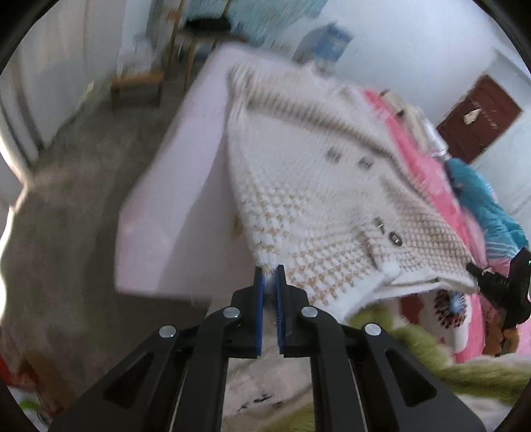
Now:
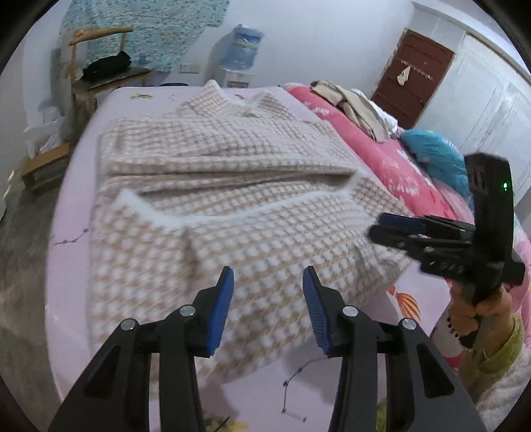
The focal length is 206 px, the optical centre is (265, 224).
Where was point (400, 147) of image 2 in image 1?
[441, 169]
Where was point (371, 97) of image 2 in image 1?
[437, 126]
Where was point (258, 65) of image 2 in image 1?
[342, 63]
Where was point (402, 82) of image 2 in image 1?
[468, 122]
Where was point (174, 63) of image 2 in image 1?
[268, 38]
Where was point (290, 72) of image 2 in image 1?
[369, 78]
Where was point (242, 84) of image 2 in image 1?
[324, 75]
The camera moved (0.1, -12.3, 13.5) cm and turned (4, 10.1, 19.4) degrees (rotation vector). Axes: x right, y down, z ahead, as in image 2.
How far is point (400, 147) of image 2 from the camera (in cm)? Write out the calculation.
Same point in image 1: (441, 169)
Lens distortion: too large to triangulate
Depth ≈ 68.4 cm
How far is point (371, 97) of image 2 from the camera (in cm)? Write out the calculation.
Same point in image 1: (437, 126)
Lens distortion: too large to triangulate
Depth ≈ 204.6 cm
